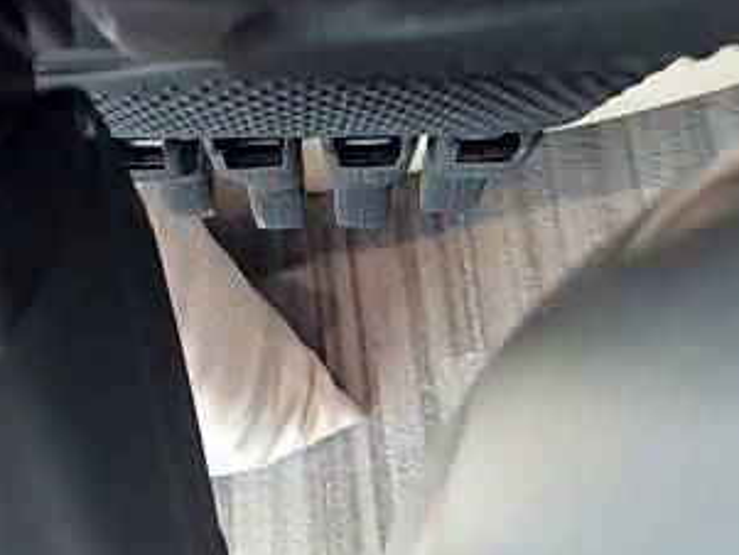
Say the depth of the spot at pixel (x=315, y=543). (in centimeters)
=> 62.6 cm
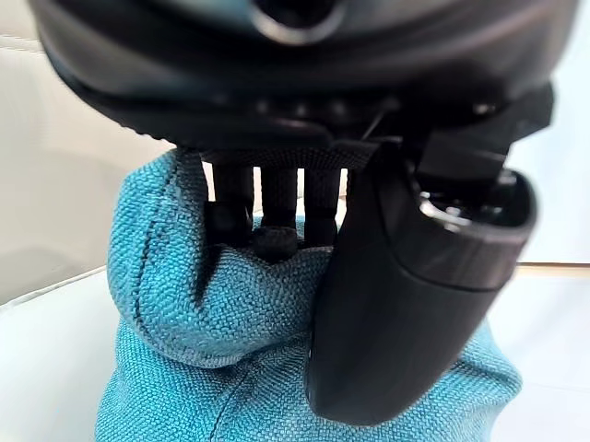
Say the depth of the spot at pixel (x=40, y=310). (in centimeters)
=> 20.4 cm
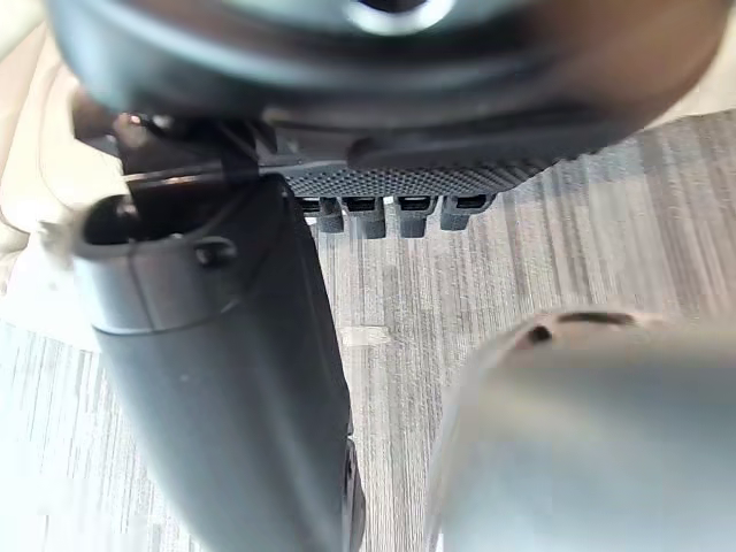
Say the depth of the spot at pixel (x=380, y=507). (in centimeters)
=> 58.6 cm
